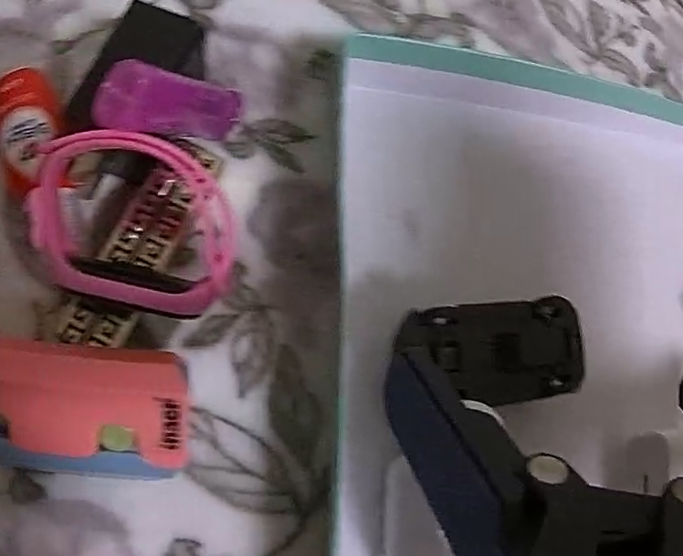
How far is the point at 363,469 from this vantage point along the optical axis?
0.182 meters

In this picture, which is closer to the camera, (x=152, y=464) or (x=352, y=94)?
(x=152, y=464)

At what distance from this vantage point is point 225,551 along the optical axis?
16.4cm

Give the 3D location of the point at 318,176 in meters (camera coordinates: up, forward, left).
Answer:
(0.038, 0.210, 0.008)

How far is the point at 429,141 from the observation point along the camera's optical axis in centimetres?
22.5

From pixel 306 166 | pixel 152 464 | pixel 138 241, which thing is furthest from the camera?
pixel 306 166

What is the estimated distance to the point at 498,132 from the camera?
237mm

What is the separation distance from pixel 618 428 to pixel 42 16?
0.998 feet

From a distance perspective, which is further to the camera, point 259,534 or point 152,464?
point 259,534

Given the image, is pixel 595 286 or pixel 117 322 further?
pixel 595 286

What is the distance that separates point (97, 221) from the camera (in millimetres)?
180

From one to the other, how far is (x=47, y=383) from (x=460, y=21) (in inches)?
9.49

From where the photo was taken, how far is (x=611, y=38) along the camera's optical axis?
11.45 inches

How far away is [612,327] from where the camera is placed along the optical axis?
0.743ft

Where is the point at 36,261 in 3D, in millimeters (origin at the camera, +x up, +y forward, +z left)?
(4, 170, 102)

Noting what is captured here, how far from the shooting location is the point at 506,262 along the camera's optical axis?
219mm

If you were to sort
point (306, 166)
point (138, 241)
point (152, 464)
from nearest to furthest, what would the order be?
point (152, 464)
point (138, 241)
point (306, 166)

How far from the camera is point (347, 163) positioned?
0.693 ft

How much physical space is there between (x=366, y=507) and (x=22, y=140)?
170mm

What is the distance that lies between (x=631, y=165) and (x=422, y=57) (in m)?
0.132

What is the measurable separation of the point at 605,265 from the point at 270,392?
15.8 cm

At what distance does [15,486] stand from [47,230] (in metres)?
0.085

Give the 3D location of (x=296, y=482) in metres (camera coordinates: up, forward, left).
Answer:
(-0.067, 0.177, 0.012)
